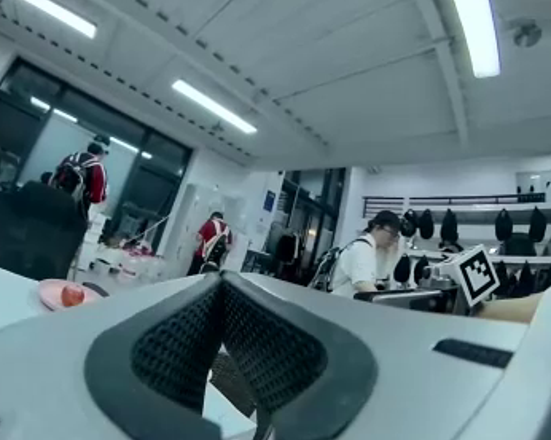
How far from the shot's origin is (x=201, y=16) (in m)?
1.573

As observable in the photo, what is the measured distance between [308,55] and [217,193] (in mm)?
2784

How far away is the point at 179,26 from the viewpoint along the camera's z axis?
169.3cm

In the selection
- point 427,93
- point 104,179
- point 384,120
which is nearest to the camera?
point 104,179

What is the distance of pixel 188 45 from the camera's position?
1.847 meters

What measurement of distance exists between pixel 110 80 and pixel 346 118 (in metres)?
3.630

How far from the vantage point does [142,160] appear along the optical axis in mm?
3765

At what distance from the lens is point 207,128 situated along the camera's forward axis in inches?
160.58

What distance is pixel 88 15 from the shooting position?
1458 millimetres

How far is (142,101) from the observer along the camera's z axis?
126.65 inches

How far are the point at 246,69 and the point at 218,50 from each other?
38.1 centimetres

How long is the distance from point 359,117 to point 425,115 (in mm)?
790

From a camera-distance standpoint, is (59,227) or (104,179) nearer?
(59,227)

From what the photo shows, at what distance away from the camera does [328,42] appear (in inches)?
69.04

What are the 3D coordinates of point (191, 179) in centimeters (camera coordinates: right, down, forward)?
(-151.3, -70.9, 419.1)

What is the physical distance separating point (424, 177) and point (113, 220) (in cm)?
835.9

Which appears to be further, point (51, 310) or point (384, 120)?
point (384, 120)

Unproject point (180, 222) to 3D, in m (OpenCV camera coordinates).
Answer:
(-1.529, 0.085, 3.798)

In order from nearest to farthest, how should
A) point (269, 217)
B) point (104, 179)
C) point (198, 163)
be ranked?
1. point (104, 179)
2. point (198, 163)
3. point (269, 217)

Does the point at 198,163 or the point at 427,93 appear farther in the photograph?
the point at 198,163

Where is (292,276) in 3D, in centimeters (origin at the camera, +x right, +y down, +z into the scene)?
(43.5, 143.3, 640.6)

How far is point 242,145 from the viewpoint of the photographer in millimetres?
4624

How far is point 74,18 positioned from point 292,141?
348.1cm
